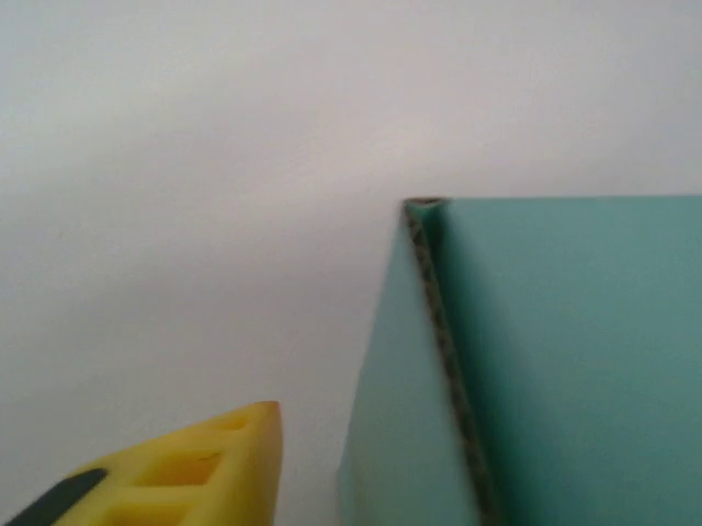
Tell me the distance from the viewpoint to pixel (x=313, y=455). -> 127mm.
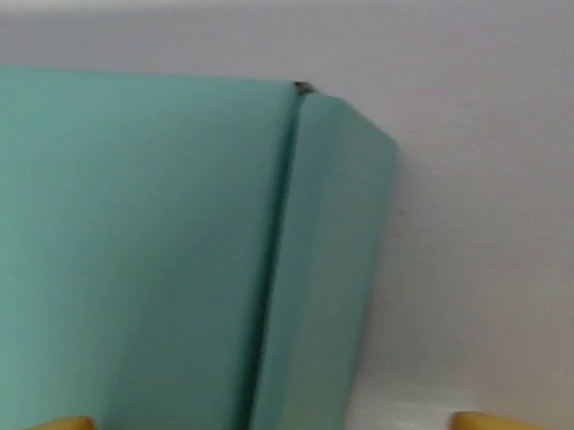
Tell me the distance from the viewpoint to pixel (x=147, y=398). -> 88mm.
